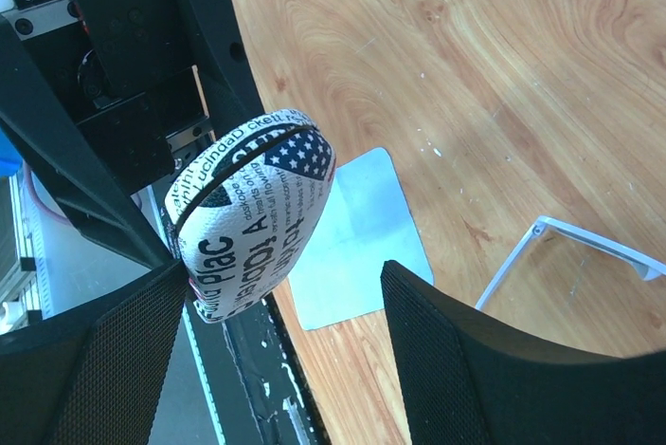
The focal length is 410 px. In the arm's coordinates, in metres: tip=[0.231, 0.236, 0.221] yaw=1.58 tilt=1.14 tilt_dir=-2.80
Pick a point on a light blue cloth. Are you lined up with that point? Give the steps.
Light blue cloth: at (366, 233)
Where the gripper would land, going straight down: (283, 268)
Offset right in the image ~ -0.070 m (as if seen from straight overhead; perspective puts the point's pixel right of the landing spot)
Offset up in the image ~ 0.039 m
Image right, in the arm's axes = (cos(yaw), sin(yaw)) = (cos(1.58), sin(1.58)) = (-0.009, 1.000)
Image up, in the arm's axes = (-sin(yaw), cos(yaw)) = (-1.000, -0.009)
Move = offset right * image right + offset up * image up = -0.070 * (-0.009, 1.000) + 0.039 * (-1.000, -0.009) = (-0.038, -0.070) m
Goal = tip + move = (0.231, 0.236) + (-0.038, -0.070) = (0.193, 0.166) m
Length of the move = sqrt((-0.038)**2 + (-0.070)**2) = 0.080 m
Lined up (within 0.02 m)? 0.080 >= 0.02, so no
